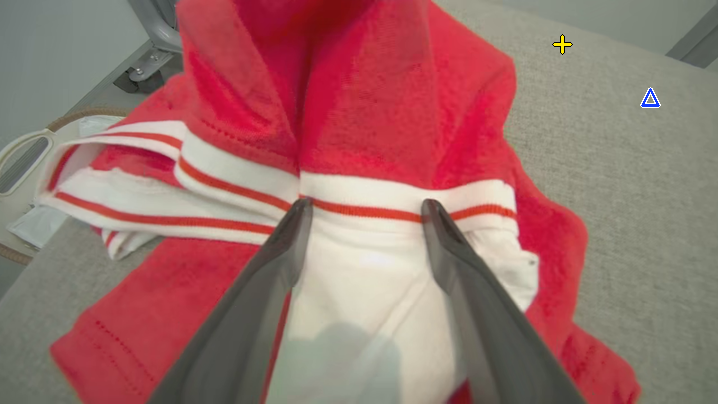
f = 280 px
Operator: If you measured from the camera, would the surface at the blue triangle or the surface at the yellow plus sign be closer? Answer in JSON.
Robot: {"result": "surface at the blue triangle"}
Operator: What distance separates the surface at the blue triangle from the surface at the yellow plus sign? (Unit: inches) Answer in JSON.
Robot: {"result_in": 2.8}
